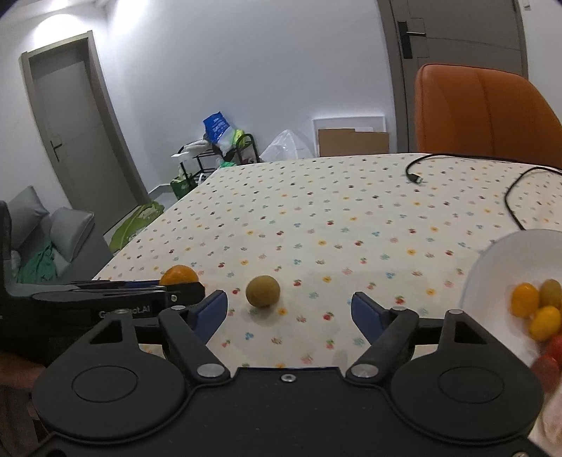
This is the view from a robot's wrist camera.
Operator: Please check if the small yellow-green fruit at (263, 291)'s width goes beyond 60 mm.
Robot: no
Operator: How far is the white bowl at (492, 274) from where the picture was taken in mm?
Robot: Approximately 142 mm.
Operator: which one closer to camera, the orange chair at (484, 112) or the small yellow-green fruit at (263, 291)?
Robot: The small yellow-green fruit is nearer.
